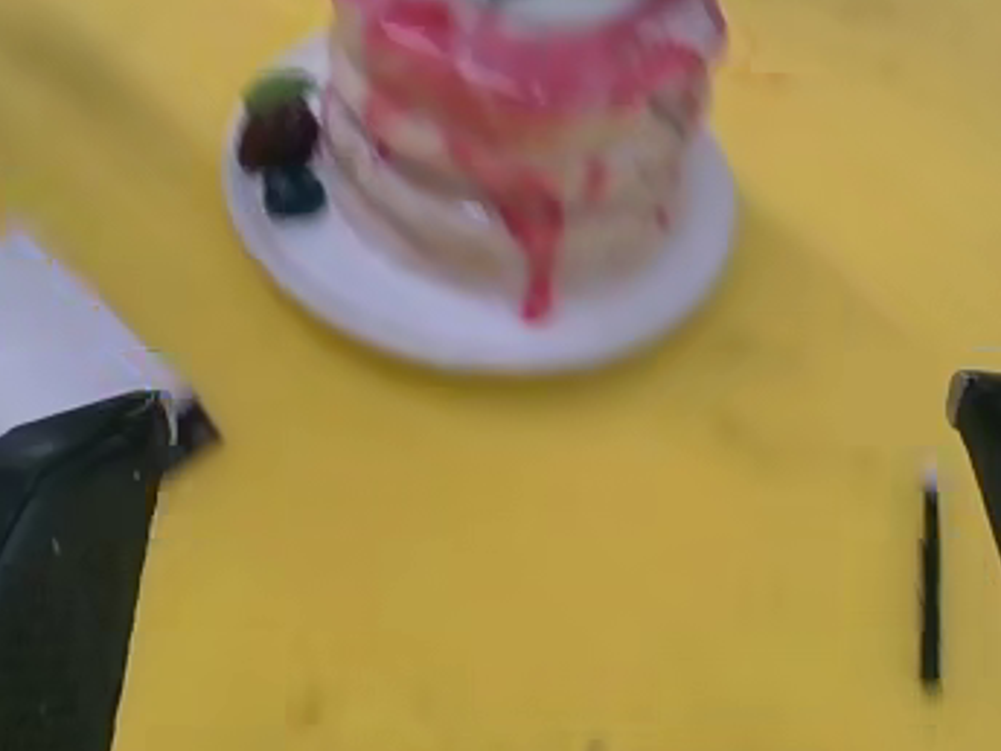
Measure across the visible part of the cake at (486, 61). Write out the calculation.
Real size ≈ 7.8 cm
Endpoints: (332, 24), (703, 114)
Size in pixels = √((703 - 332)² + (114 - 24)²) = 382 px
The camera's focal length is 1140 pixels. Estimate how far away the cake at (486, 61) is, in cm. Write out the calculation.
Distance from the camera = focal length · real size / size in pixels = 1140 · 7.8 / 382 = 23.3 cm
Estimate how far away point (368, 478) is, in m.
0.228
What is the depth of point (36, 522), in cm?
7.4
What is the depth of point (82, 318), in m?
0.240
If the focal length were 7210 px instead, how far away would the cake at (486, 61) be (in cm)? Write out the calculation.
Distance from the camera = focal length · real size / size in pixels = 7210 · 7.8 / 382 = 147.2 cm
